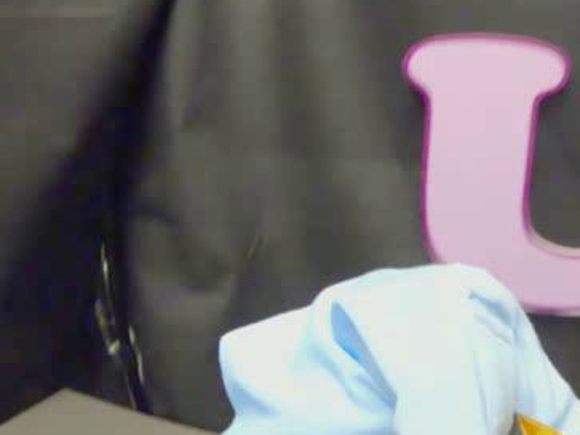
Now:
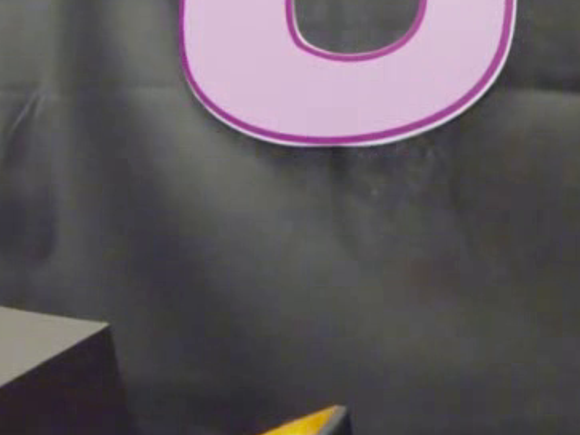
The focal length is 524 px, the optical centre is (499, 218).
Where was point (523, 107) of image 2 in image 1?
out of view
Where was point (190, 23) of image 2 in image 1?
[434, 211]
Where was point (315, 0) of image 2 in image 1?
[545, 203]
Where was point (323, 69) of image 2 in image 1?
[548, 262]
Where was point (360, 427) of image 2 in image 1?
out of view
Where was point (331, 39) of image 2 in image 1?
[557, 236]
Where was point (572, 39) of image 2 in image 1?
out of view
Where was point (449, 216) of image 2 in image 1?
out of view
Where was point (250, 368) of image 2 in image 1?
out of view
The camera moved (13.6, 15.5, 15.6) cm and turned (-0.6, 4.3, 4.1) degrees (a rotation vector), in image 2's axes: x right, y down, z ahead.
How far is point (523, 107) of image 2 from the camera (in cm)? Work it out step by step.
In image 1: out of view, so can't triangulate
Depth by eye ≈ 35.0 cm
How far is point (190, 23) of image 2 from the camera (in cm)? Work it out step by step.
In image 1: (434, 211)
Lens distortion: too large to triangulate
Depth by eye ≈ 32.6 cm
